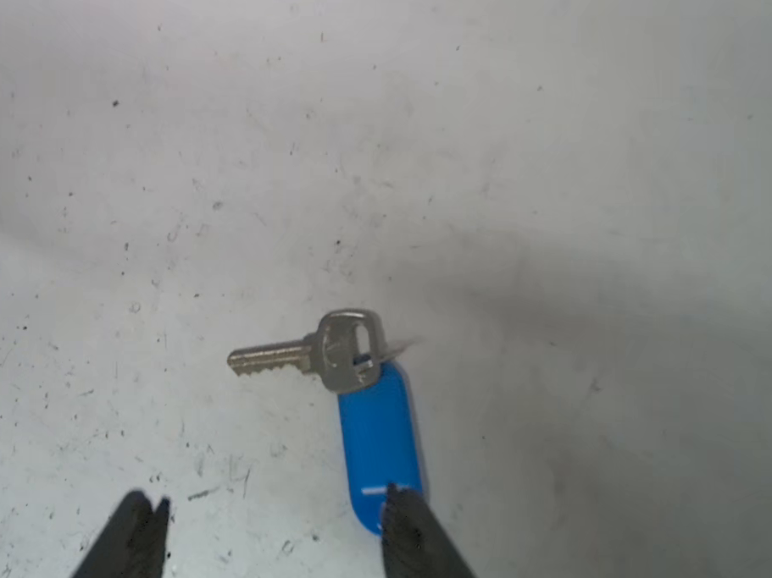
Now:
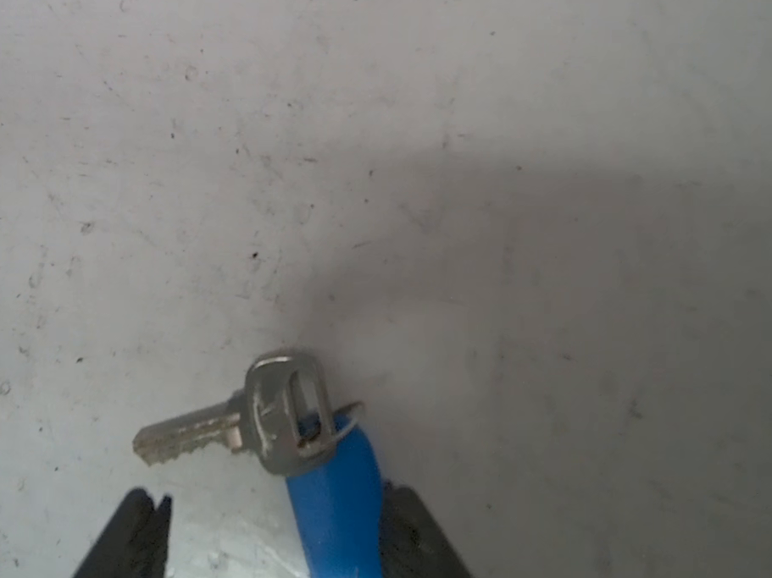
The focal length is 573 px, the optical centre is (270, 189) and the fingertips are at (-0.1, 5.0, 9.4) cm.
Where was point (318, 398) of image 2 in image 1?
[370, 344]
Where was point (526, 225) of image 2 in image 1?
[535, 251]
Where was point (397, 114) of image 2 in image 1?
[453, 164]
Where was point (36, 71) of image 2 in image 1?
[198, 94]
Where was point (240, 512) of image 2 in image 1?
[299, 418]
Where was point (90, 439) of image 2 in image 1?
[194, 352]
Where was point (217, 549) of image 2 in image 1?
[278, 443]
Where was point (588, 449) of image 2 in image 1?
[559, 408]
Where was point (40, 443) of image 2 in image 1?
[156, 350]
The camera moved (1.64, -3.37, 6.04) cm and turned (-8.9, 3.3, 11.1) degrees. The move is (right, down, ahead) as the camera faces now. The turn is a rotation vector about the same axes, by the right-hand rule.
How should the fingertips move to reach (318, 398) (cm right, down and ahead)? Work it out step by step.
Same point in image 1: (370, 344)
Lens distortion: small
Corrected for the turn = (370, 344) rotated by (8.9, -3.3, -11.1) degrees = (353, 233)
Disparity in y = 233 − 398 = -165 px
Pixels from centre = 233 − 189 = 44 px
Depth = (focal length × move down − pixels from centre × move ahead) / disparity = (573 × (-3.37) − 44 × 6.04) / (-165) = (-1931.01 − 265.76) / (-165) = -2196.77 / (-165) = 13.3 cm
Right of the camera ≈ 1.1 cm
Down from the camera ≈ 4.5 cm
From the fingertips = (right, down, depth) − fingertips = (1.1, 4.5, 13.3) − (-0.1, 5.0, 9.4) = (1.2, -0.5, 3.9) cm
Between the fingers? no
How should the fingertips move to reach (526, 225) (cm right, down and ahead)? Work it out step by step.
Same point in image 1: (535, 251)
Lens distortion: small
Corrected for the turn = (535, 251) rotated by (8.9, -3.3, -11.1) degrees = (495, 114)
Disparity in y = 114 − 225 = -111 px
Pixels from centre = 114 − 189 = -75 px
Depth = (focal length × move down − pixels from centre × move ahead) / disparity = (573 × (-3.37) − (-75) × 6.04) / (-111) = (-1931.01 − (-453)) / (-111) = -1478.01 / (-111) = 13.3 cm
Right of the camera = (x − centre x) × depth / focal length = (526 − 270) × 13.3 / 573 = 5.9 cm
Down from the camera = (y − centre y) × depth / focal length = (225 − 189) × 13.3 / 573 = 0.8 cm
From the fingertips = (right, down, depth) − fingertips = (5.9, 0.8, 13.3) − (-0.1, 5.0, 9.4) = (6.0, -4.2, 3.9) cm
Between the fingers? no
